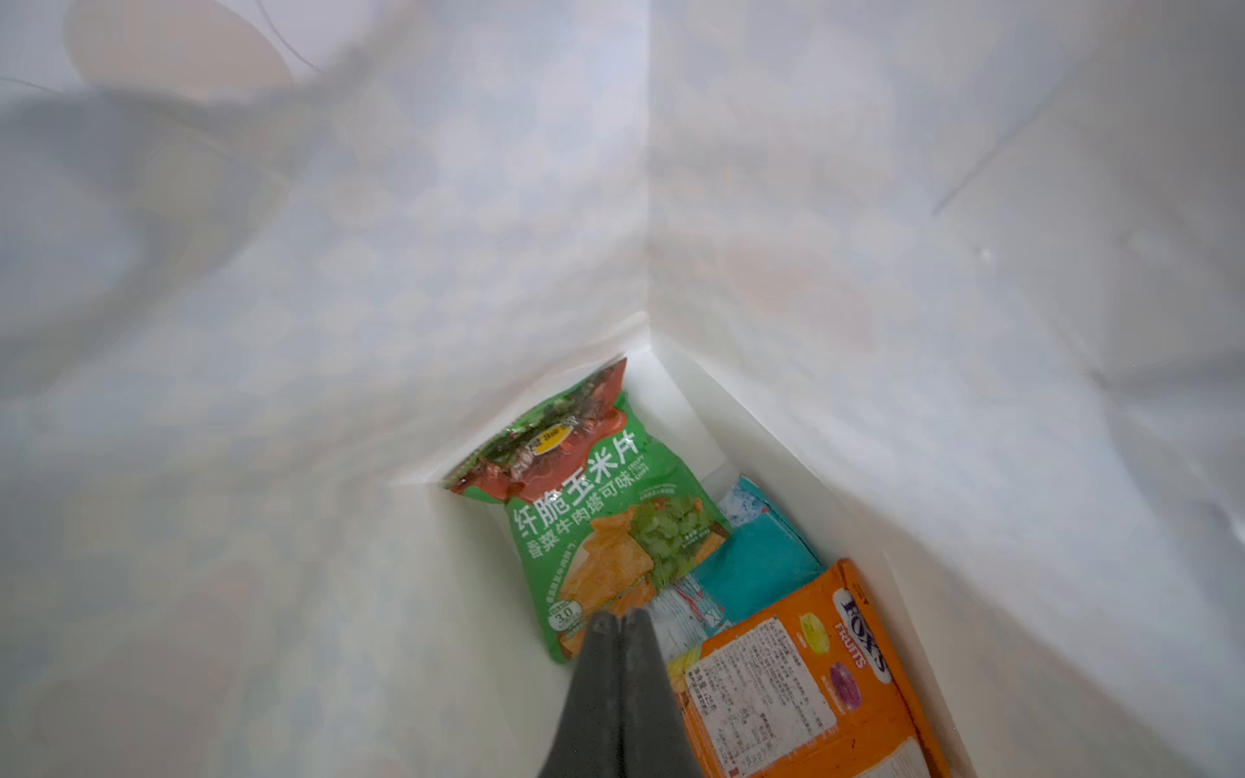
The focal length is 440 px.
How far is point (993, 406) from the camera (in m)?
0.102
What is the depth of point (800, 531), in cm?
26.1
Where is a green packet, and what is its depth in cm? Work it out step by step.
Pixel: (616, 520)
Endpoints: (519, 554), (675, 454)
Apparent size = √((675 − 519)² + (554 − 454)²) = 185 px
Physical size ≈ 10.5 cm
Distance = focal length × physical size / apparent size = 440 × 10.5 / 185 = 25.0 cm
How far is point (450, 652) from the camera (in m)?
0.198
